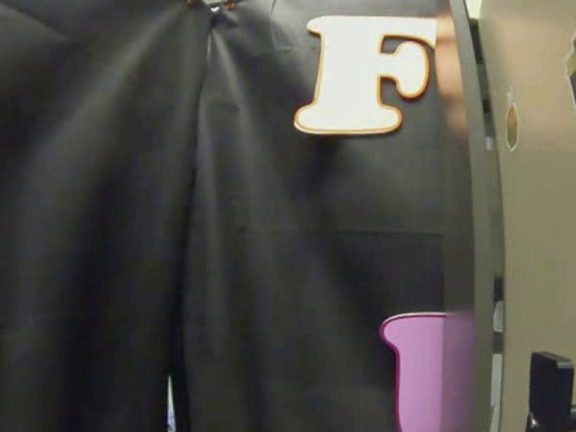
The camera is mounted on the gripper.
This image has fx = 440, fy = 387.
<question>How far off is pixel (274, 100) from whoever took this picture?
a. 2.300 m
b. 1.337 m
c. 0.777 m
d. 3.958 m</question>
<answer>c</answer>
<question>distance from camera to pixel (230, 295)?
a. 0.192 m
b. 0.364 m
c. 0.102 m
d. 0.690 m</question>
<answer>d</answer>
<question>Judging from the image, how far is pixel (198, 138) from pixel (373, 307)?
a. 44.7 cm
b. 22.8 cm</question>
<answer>a</answer>
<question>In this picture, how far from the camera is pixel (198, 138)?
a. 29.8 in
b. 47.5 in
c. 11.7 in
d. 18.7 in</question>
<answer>a</answer>
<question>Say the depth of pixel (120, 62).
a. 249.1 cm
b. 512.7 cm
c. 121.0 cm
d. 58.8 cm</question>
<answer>d</answer>
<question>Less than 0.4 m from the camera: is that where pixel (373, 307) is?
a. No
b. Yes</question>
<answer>a</answer>
